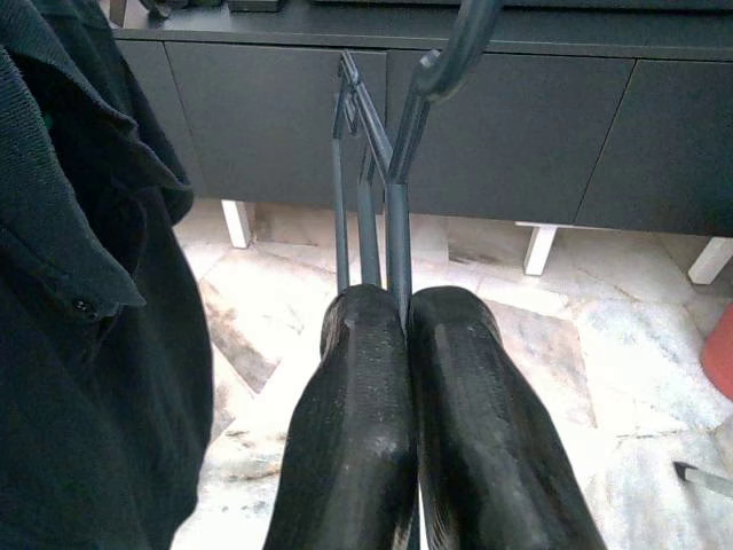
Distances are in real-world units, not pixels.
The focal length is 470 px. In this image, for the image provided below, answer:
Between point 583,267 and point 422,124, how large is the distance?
3.737ft

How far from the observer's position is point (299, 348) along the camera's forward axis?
3.208 ft

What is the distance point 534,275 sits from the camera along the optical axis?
110.5 cm

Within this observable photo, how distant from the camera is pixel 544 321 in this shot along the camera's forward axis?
1.014m

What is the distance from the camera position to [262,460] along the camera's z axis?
82.1 centimetres

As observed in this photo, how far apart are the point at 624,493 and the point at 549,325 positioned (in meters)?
0.347

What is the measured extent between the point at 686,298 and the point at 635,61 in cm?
60.1

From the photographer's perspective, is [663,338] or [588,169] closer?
[588,169]

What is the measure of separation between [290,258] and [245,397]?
38.2 centimetres

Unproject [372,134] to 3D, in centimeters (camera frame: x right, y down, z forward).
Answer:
(0.0, -3.8, 12.8)

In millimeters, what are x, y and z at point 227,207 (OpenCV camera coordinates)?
(-343, -157, 1109)

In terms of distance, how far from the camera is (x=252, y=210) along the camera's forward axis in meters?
1.272

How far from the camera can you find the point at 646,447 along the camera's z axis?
2.693 ft

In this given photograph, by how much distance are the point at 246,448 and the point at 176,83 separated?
2.166 feet

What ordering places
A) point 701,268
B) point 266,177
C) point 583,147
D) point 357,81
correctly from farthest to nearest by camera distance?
point 701,268 → point 266,177 → point 583,147 → point 357,81

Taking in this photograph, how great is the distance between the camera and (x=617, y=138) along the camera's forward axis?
79.0 centimetres

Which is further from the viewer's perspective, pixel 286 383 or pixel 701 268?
pixel 701 268

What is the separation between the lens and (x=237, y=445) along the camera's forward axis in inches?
33.10

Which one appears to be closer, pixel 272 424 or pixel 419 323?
pixel 419 323

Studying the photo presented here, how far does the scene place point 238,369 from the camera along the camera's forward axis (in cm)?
94.9

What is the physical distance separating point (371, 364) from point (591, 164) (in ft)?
2.886

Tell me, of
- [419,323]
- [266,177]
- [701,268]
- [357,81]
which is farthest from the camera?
[701,268]

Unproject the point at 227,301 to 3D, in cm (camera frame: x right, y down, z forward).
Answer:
(-33.3, 6.4, 107.5)
